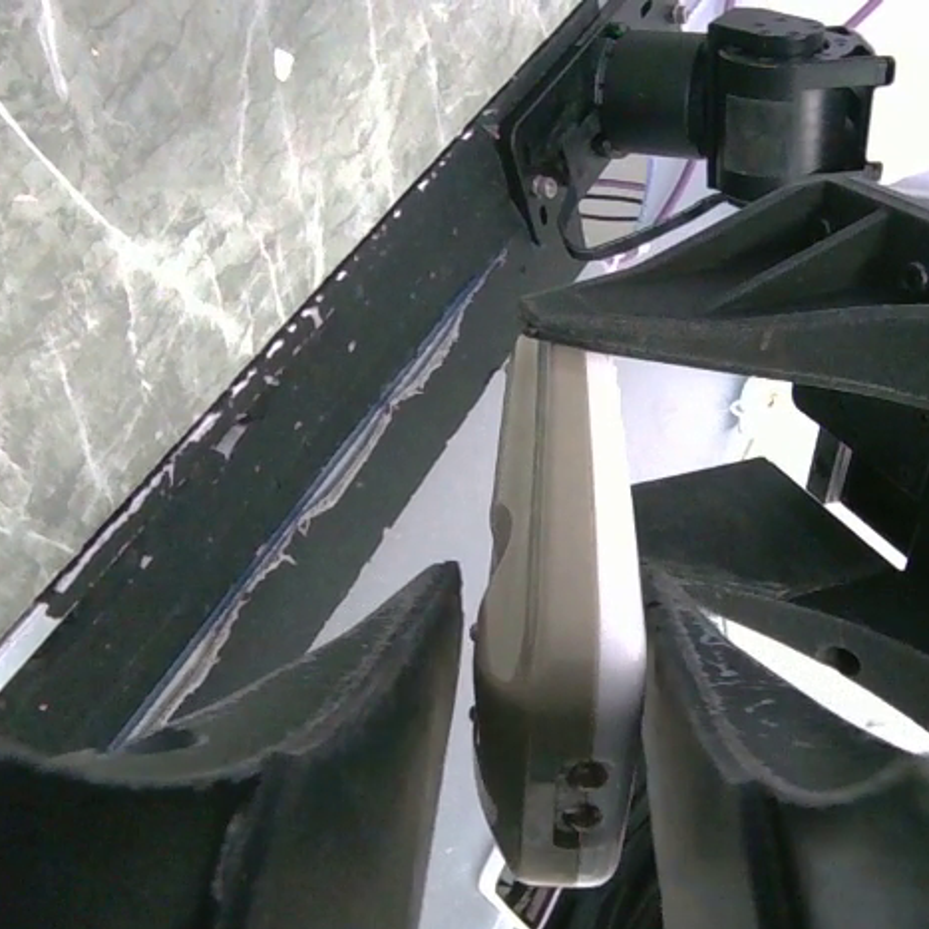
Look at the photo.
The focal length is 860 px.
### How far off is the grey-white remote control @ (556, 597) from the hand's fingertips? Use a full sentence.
Measured from the fingertips, the grey-white remote control @ (556, 597) is 1.5 in away.

